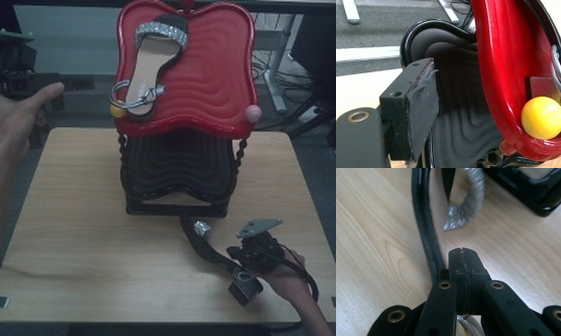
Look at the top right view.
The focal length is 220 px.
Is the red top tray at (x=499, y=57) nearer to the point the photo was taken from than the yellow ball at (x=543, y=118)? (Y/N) N
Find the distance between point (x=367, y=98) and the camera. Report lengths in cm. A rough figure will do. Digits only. 50
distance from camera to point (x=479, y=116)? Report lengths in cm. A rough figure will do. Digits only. 40
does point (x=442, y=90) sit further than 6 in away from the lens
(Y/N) Y
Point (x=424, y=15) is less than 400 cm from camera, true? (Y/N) Y
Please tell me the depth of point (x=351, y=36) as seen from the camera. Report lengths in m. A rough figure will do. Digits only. 1.42
